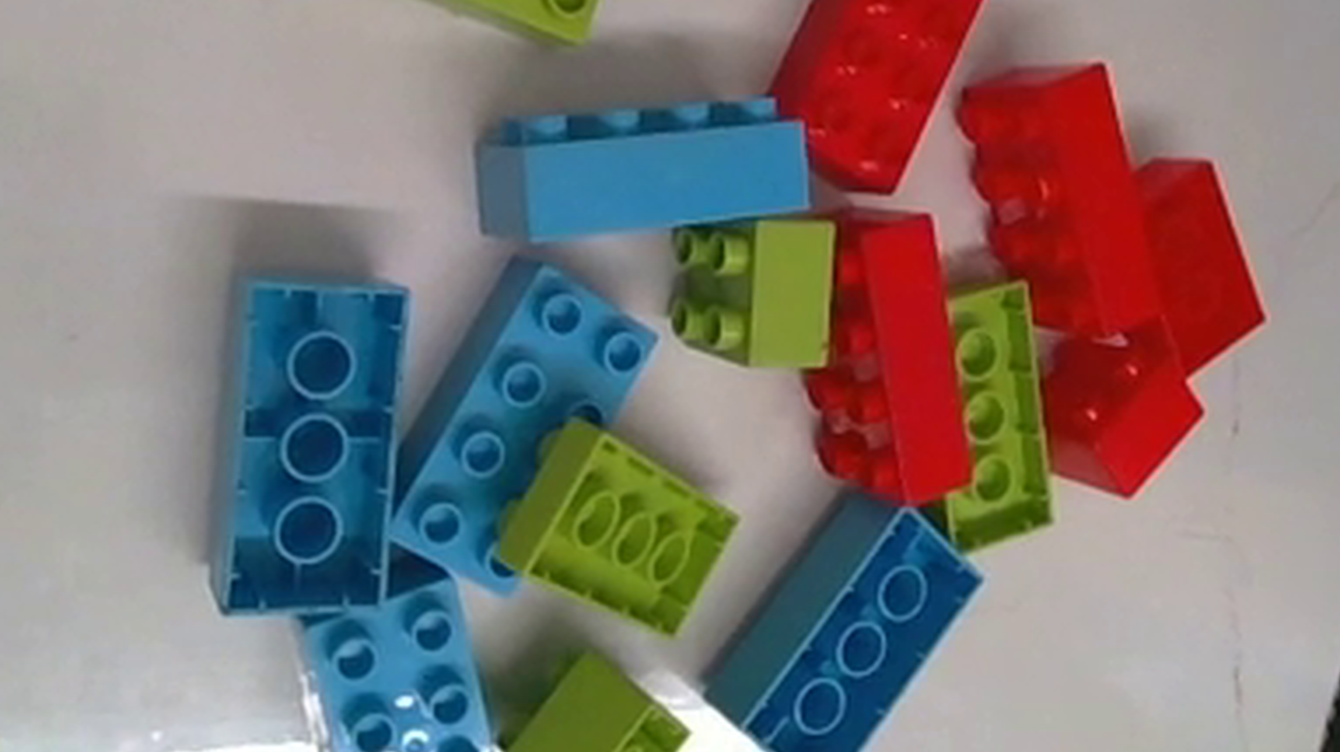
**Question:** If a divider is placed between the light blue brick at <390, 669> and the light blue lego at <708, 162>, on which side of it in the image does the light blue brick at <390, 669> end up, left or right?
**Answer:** left

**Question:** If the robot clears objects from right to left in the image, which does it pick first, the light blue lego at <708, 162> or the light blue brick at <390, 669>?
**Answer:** the light blue lego

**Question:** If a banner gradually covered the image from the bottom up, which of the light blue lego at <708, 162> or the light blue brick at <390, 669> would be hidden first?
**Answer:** the light blue brick

